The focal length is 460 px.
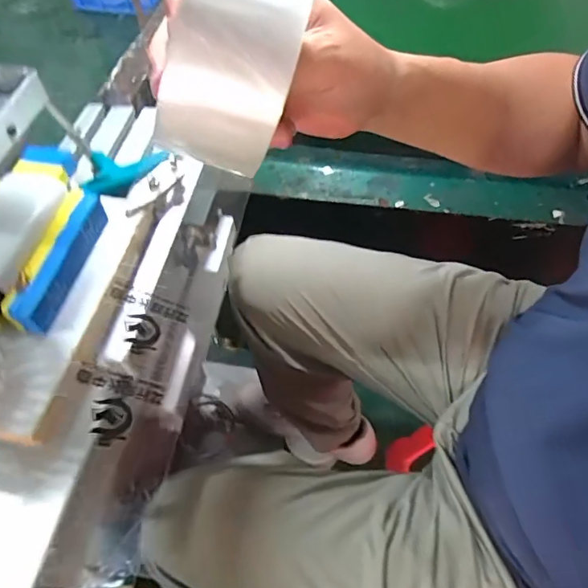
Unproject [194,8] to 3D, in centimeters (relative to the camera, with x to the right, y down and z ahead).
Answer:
(-3.8, -10.9, 17.1)

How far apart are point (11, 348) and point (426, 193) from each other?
0.539 m

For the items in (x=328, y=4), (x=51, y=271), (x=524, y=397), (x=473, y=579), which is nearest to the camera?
(x=328, y=4)

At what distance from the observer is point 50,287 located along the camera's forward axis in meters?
0.274

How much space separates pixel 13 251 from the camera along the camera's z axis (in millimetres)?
273

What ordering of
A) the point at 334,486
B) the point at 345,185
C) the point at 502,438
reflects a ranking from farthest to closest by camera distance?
1. the point at 345,185
2. the point at 334,486
3. the point at 502,438

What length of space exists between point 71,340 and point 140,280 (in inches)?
2.53

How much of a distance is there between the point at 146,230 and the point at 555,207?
54.6 centimetres

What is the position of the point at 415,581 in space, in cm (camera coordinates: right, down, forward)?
(10.3, 24.1, 40.2)

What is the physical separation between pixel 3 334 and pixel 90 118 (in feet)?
0.750

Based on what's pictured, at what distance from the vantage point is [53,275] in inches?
10.88

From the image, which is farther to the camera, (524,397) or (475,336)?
(475,336)

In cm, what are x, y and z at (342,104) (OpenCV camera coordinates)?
(2.9, -11.3, 26.8)

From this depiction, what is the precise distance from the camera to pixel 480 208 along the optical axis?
2.087ft

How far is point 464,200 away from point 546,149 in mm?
264

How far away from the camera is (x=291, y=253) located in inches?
21.01

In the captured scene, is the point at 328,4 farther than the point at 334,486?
No

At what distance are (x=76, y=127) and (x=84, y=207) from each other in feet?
0.500

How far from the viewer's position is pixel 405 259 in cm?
54.1

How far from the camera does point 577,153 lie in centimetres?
38.6

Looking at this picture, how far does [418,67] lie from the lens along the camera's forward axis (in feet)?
0.976

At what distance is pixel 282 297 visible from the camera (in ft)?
1.656

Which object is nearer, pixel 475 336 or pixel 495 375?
pixel 495 375
